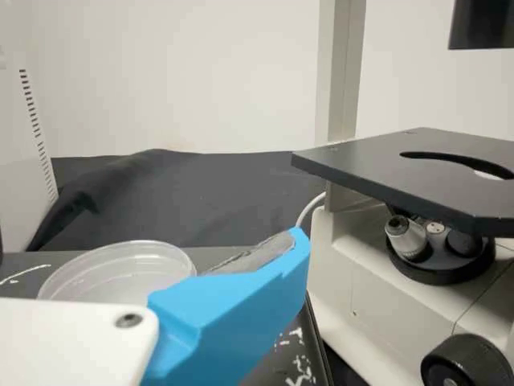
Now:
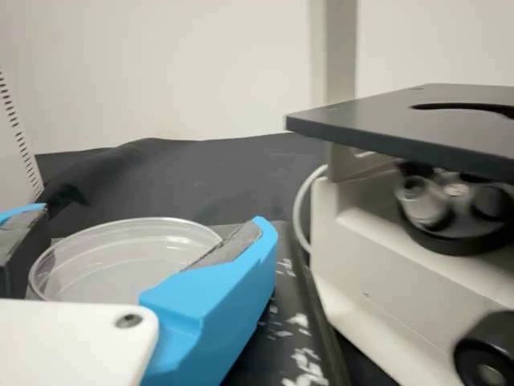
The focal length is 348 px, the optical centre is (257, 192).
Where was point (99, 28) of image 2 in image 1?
[117, 44]
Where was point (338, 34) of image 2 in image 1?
[341, 83]
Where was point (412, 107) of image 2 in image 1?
[403, 154]
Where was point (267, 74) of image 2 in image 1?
[272, 96]
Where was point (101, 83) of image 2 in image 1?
[114, 95]
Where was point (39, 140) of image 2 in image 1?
[51, 143]
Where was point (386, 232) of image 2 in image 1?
[374, 260]
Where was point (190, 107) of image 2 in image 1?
[198, 122]
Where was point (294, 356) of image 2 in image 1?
[295, 362]
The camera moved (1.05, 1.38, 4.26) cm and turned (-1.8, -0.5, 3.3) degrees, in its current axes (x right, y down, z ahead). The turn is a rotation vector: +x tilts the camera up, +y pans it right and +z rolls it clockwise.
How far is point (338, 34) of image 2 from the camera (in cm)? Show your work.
Match in image 1: (341, 83)
Lens distortion: small
With the camera's turn undone = (341, 83) rotated by (1.8, 0.5, -3.3) degrees = (338, 66)
Disparity in y = 66 - 34 = 32 px
Pixels from centre = 66 - 192 = -126 px
Depth = (focal length × move down - pixels from centre × move ahead) / disparity = (348 × 1.38 - (-126) × 4.26) / 32 = (480.24 - (-536.76)) / 32 = 1017 / 32 = 31.8 cm
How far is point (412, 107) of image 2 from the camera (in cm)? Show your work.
Match in image 1: (403, 154)
Lens distortion: small
With the camera's turn undone = (403, 154) rotated by (1.8, 0.5, -3.3) degrees = (404, 134)
Disparity in y = 134 - 107 = 27 px
Pixels from centre = 134 - 192 = -58 px
Depth = (focal length × move down - pixels from centre × move ahead) / disparity = (348 × 1.38 - (-58) × 4.26) / 27 = (480.24 - (-247.08)) / 27 = 727.32 / 27 = 26.9 cm
